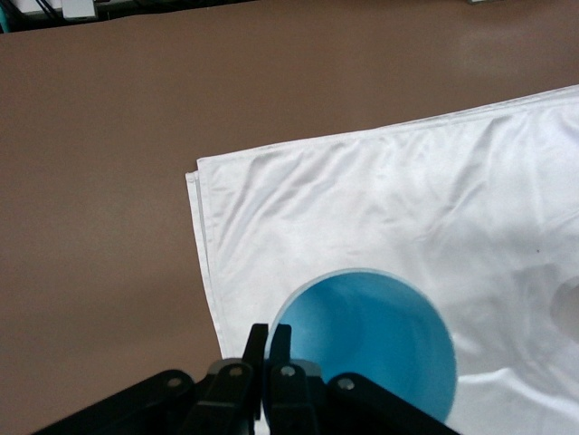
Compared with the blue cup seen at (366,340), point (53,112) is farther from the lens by 23.6 centimetres.
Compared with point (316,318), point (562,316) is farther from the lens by 26.2 centimetres.
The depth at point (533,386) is 47.4 centimetres.
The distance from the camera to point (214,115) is 44.7 centimetres.
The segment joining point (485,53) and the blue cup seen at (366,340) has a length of 44.4 centimetres.
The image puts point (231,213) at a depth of 44.8 centimetres.
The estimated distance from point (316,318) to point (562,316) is 44.4 centimetres.
